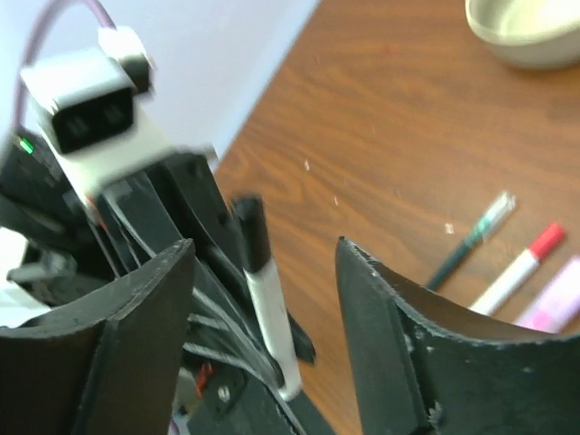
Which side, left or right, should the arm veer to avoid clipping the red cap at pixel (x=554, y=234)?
Left.

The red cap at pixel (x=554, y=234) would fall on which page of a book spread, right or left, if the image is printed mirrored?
Left.

